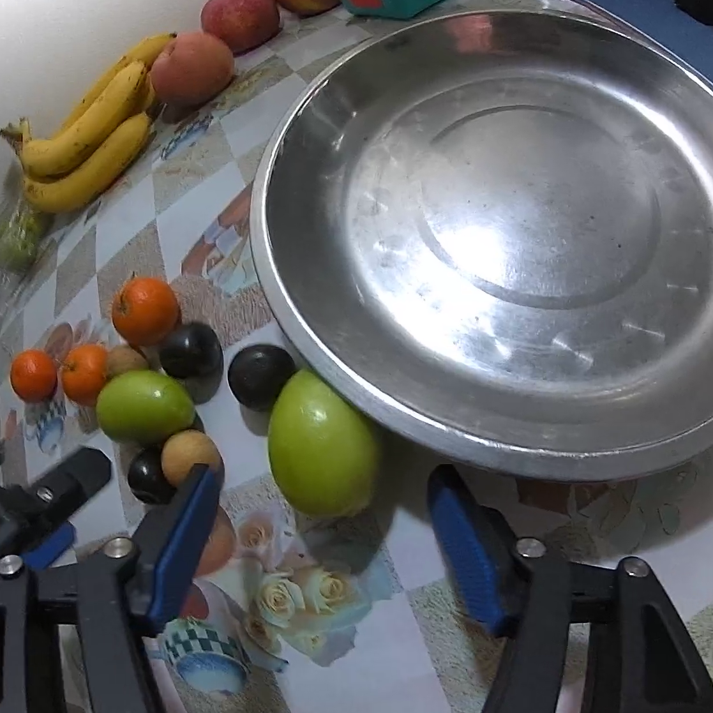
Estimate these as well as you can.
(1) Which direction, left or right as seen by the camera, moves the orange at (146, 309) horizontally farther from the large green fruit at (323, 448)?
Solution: left
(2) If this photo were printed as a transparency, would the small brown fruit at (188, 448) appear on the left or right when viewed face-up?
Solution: left
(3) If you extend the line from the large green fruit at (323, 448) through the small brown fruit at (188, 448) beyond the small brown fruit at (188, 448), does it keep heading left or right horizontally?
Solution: left
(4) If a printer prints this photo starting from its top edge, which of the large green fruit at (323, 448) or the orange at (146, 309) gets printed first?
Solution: the orange
